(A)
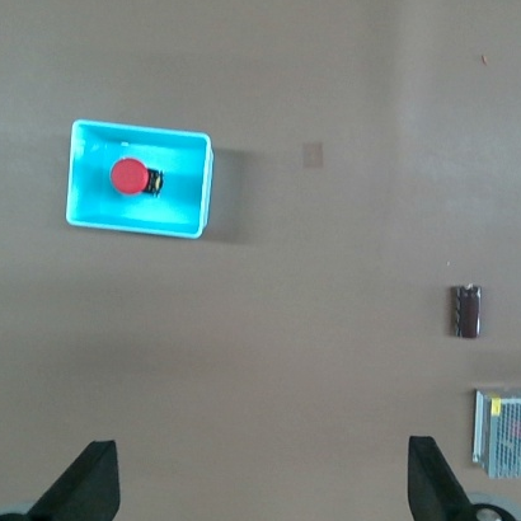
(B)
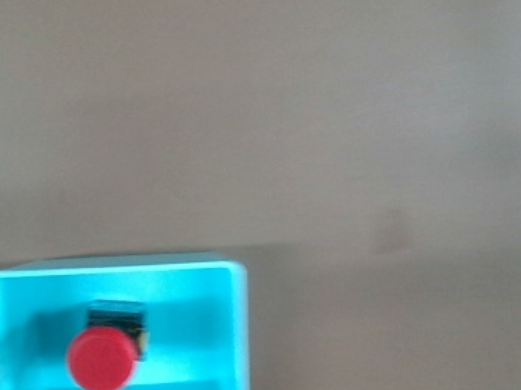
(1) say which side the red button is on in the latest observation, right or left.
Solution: left
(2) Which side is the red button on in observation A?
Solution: left
